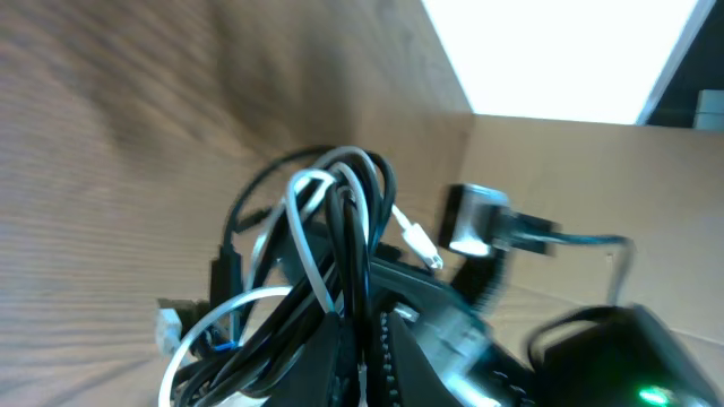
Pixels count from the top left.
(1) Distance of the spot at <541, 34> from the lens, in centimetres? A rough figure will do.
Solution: It's about 62 centimetres away.
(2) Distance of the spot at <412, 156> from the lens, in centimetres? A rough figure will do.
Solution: It's about 68 centimetres away.
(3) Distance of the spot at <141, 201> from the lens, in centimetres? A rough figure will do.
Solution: It's about 27 centimetres away.
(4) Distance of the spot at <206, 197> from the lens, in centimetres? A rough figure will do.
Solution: It's about 32 centimetres away.
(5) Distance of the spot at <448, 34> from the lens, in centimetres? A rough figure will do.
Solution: It's about 68 centimetres away.
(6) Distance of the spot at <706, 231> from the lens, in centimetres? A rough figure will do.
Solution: It's about 72 centimetres away.
